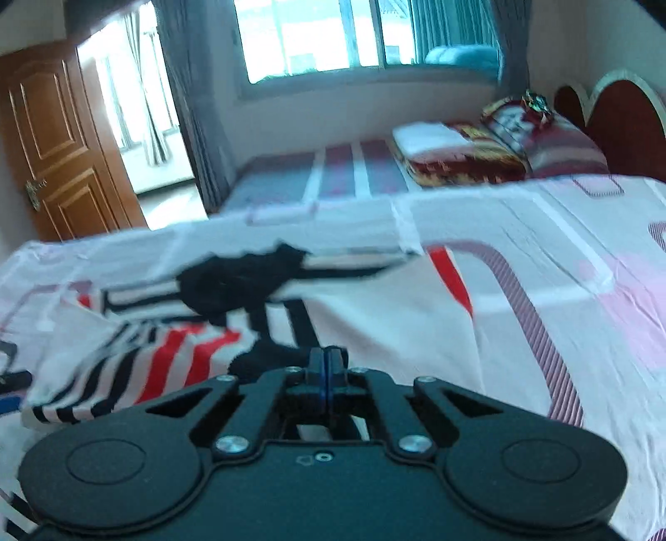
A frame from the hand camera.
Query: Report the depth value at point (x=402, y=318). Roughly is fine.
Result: 25 centimeters.
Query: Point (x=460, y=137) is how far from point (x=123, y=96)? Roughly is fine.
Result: 372 centimeters.
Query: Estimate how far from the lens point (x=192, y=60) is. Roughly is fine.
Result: 128 centimeters.
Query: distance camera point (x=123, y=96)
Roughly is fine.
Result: 259 centimeters.
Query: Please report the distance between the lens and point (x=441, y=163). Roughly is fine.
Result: 110 centimeters.
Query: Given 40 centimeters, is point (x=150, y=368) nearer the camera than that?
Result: Yes.
